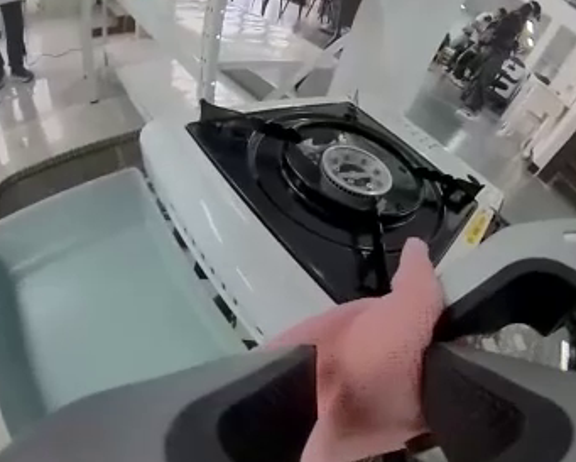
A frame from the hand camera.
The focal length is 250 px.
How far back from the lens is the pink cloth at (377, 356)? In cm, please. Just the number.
8.2
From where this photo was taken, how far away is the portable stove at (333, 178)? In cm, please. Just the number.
19.9
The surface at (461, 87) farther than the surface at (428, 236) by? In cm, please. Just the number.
250.1
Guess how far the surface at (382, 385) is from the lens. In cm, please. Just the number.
8.0
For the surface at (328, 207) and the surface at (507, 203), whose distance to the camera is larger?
surface at (507, 203)
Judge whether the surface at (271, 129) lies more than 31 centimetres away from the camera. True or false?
false
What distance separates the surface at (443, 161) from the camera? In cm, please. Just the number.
26.6
